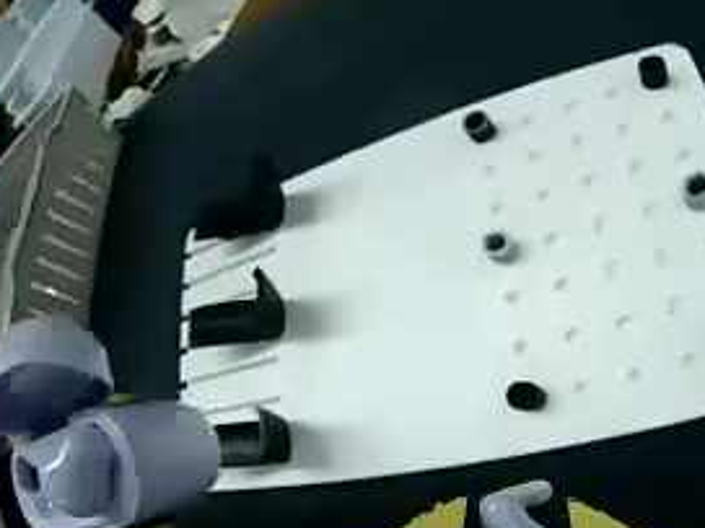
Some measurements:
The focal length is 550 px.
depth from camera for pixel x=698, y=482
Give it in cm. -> 14.9 centimetres
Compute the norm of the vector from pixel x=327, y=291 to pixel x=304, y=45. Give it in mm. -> 193 millimetres
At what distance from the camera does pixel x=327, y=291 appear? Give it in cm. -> 26.0 centimetres
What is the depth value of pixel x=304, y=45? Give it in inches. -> 14.2 inches
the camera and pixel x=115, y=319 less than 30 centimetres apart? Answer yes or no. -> no
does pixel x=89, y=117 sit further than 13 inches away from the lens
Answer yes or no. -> yes
